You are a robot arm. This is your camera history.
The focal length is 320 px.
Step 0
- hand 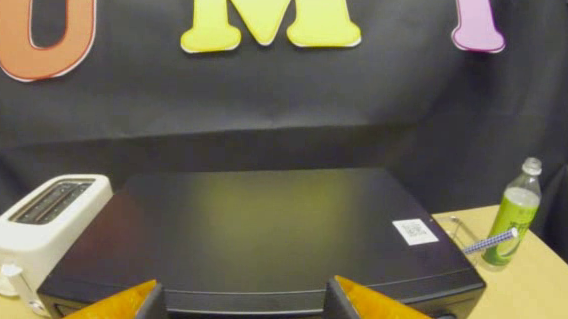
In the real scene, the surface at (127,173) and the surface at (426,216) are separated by 0.536 meters, point to point.
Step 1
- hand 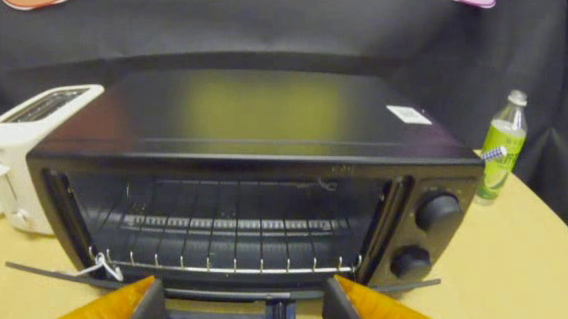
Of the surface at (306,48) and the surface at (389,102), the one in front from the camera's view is the surface at (389,102).
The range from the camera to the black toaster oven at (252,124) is 0.231 meters.
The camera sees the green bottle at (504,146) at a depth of 0.395 meters.
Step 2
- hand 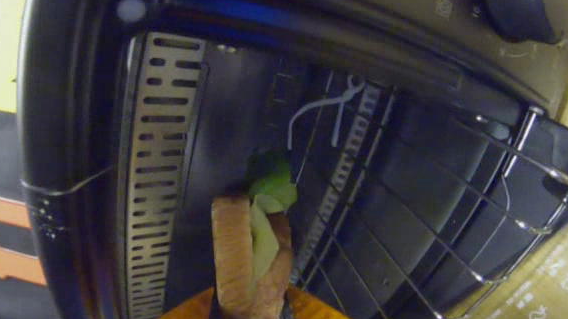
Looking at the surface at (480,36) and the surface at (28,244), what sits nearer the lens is the surface at (480,36).
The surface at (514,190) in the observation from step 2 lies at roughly 0.108 meters from the camera.
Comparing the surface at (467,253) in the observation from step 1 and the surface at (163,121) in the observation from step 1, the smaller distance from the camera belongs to the surface at (163,121) in the observation from step 1.
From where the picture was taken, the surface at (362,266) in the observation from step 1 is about 0.248 meters away.
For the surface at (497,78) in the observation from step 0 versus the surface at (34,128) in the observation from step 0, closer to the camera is the surface at (34,128) in the observation from step 0.
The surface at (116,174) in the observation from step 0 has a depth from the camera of 0.577 meters.
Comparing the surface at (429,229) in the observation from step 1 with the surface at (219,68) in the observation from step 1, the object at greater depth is the surface at (219,68) in the observation from step 1.
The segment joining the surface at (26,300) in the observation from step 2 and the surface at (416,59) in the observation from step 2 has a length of 0.899 meters.
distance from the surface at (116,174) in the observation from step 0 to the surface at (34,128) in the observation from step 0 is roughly 0.222 meters
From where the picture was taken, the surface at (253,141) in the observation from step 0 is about 0.598 meters away.
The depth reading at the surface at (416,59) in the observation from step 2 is 0.081 meters.
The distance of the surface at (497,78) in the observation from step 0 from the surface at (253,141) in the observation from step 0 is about 0.622 meters.
